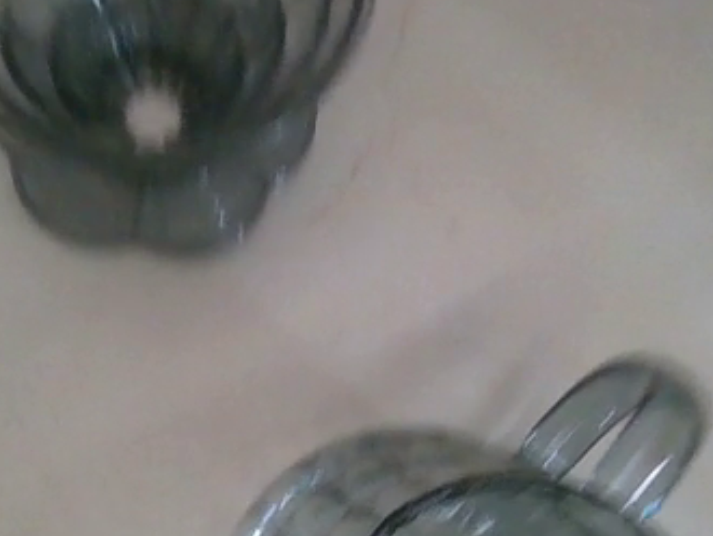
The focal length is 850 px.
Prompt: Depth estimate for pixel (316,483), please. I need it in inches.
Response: 9.4 inches

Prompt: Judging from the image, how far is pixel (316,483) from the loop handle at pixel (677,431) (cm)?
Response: 11.3 centimetres

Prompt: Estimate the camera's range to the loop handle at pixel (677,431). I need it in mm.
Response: 262 millimetres

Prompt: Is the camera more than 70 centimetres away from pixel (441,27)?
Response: No

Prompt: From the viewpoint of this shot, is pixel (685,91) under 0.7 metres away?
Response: Yes

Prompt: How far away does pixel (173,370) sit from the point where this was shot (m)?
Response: 0.243 metres

